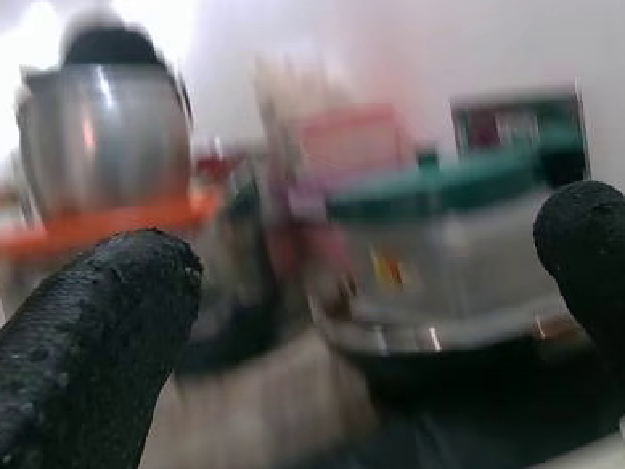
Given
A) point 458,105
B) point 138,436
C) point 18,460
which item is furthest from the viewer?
point 458,105

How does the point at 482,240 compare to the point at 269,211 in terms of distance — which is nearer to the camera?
the point at 482,240

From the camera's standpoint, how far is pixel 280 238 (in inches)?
47.37

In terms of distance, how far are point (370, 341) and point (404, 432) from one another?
0.140m

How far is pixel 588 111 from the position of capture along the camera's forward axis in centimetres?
86.3

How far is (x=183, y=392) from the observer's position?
1.076 meters

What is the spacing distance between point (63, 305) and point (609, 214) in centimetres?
7.2

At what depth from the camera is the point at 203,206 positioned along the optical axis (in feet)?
3.741

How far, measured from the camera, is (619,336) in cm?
8.4

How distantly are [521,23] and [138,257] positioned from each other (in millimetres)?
954

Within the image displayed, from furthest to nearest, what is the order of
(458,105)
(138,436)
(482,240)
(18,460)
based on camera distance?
(458,105) → (482,240) → (138,436) → (18,460)

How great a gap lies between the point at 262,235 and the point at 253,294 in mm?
105

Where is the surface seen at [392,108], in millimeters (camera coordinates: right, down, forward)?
(160, -251, 1289)

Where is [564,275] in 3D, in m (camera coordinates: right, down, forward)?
(0.038, 0.006, 0.098)

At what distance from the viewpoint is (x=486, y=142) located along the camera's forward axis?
105.3 centimetres

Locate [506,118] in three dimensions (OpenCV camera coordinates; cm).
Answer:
(30.1, -18.0, 99.3)

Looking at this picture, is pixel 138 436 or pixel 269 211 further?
pixel 269 211

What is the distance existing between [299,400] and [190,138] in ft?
1.727

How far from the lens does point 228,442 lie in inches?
43.46

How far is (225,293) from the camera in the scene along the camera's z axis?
44.20 inches

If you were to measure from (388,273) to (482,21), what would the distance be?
427 mm

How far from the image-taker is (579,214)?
95 mm

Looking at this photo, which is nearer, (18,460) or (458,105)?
(18,460)
